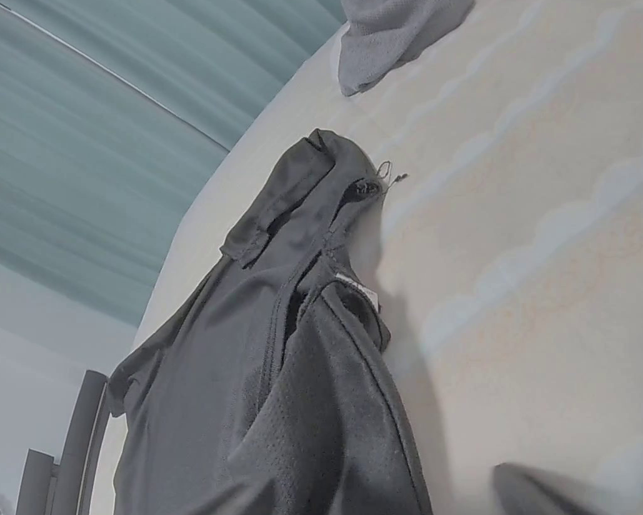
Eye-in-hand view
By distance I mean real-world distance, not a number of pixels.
point 257,212 to point 134,193 straight line: 175.3 cm
lens-to-point 144,144 distance: 156.3 cm
farther object (point 487,61 | point 134,193): point 134,193
real distance point 235,194 to point 552,421: 59.1 cm
viewer distance to point 120,266: 202.2 cm
lens-to-point 552,421 distance: 6.8 cm
point 257,212 distance from viewpoint: 30.8 cm
